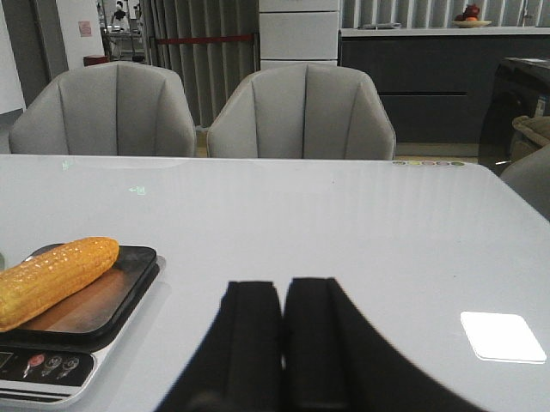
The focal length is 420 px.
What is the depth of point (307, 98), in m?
1.139
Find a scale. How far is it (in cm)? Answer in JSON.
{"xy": [52, 356], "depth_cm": 33.5}
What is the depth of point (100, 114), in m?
1.181
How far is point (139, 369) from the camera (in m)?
0.351
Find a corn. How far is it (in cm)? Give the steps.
Pixel: (37, 283)
Opposite edges: (42, 254), (64, 298)
Apparent span = √((64 - 42)² + (298 - 254)²) = 49 px
Actual span ≈ 4.4 cm
Distance = focal length · actual span / apparent span = 420 · 4.4 / 49 = 37.7 cm
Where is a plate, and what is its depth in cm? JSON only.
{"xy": [478, 23], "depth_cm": 289.9}
